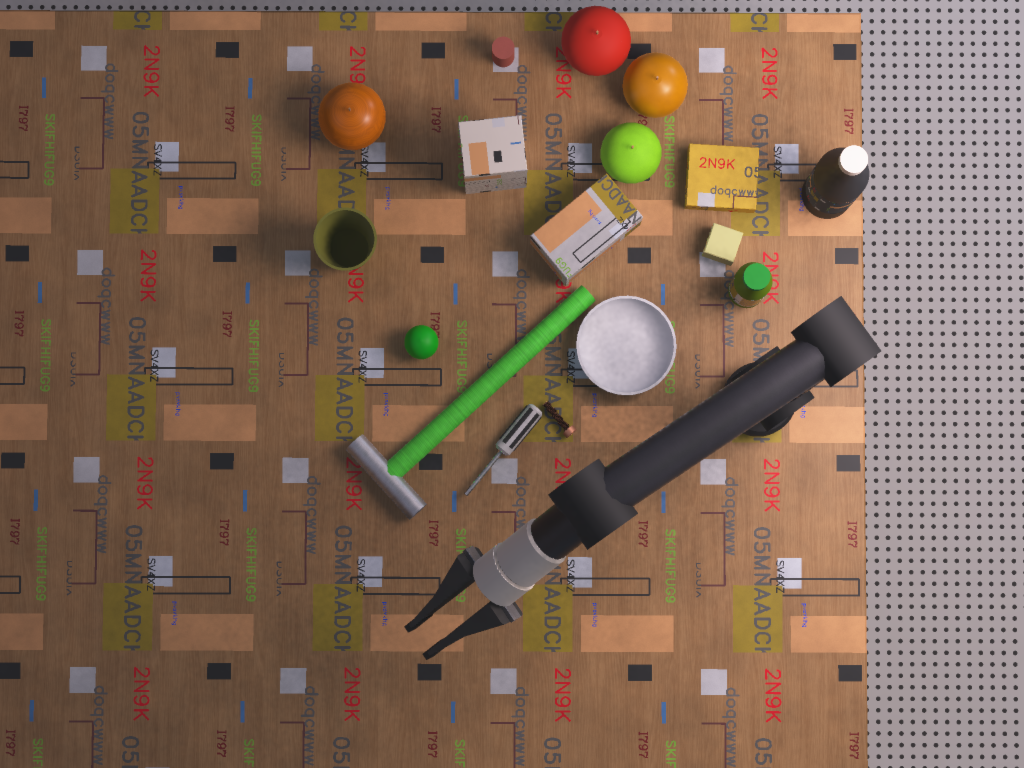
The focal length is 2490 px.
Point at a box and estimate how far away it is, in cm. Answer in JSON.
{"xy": [721, 178], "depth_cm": 289.9}
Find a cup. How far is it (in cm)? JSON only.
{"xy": [345, 239], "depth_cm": 291.6}
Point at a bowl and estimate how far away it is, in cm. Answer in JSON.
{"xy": [626, 345], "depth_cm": 290.6}
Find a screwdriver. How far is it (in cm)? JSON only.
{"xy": [511, 438], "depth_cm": 287.9}
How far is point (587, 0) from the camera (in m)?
3.602
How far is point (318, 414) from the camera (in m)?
2.903
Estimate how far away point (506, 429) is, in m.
2.890
